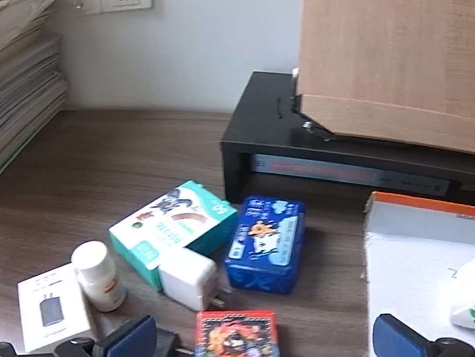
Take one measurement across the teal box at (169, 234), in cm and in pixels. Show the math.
Actual size ≈ 10.4 cm
Edges: (129, 263), (220, 199)
Size in pixels = √((220 - 129)² + (263 - 199)²) = 111 px
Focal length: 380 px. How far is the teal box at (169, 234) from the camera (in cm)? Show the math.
Depth = focal length × actual size / size in pixels = 380 × 10.4 / 111 = 35.6 cm
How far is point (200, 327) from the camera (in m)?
0.270
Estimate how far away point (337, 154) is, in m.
0.337
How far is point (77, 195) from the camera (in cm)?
40.6
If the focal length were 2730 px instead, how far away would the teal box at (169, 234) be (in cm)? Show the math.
Depth = focal length × actual size / size in pixels = 2730 × 10.4 / 111 = 255.8 cm
